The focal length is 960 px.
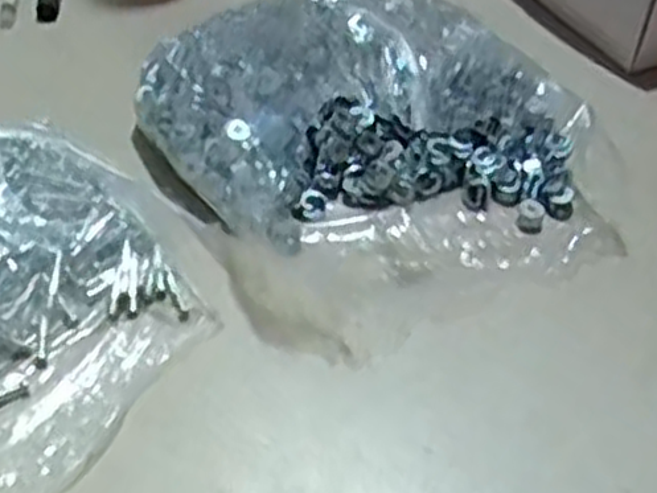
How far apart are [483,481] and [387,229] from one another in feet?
0.525

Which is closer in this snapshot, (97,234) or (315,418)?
(315,418)

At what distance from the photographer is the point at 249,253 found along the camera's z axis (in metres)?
0.487

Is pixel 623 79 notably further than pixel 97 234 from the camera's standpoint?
Yes

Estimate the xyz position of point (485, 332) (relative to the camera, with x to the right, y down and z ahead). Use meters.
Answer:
(0.075, 0.041, 0.454)

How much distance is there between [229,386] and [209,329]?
0.035 m

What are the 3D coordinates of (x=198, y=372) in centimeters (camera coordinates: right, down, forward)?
(-5.8, 5.6, 43.2)

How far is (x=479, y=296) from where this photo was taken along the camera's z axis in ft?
1.541

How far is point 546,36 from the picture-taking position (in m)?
0.670

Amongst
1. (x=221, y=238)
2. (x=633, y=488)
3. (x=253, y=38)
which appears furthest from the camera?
(x=253, y=38)

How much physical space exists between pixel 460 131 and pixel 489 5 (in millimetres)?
211

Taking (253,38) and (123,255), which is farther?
(253,38)

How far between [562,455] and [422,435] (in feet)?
0.197

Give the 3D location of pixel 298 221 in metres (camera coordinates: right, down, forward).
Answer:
(-0.016, -0.013, 0.509)

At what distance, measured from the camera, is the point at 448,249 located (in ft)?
1.649

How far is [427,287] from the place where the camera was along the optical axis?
1.552 ft

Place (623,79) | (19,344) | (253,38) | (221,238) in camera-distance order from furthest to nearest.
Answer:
(623,79), (253,38), (221,238), (19,344)

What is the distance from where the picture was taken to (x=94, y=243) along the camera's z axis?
0.469m

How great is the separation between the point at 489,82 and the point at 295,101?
0.363ft

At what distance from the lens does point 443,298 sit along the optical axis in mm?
467

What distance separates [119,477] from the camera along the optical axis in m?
0.394

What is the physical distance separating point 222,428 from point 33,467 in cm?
7.8

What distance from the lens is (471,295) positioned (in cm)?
47.0
